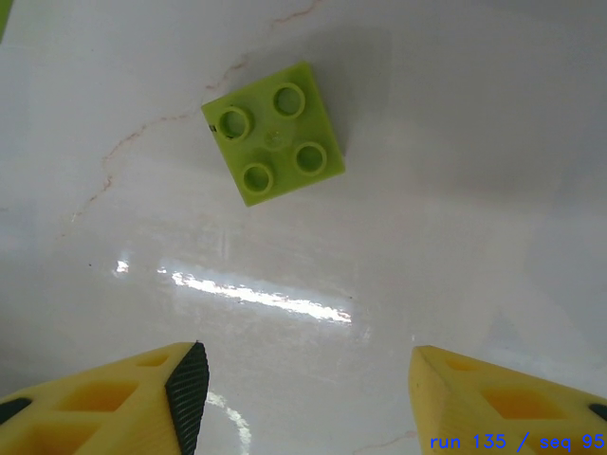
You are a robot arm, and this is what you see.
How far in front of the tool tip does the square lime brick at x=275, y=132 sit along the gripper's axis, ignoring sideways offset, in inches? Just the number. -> 1.4
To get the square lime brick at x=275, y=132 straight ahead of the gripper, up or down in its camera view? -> up
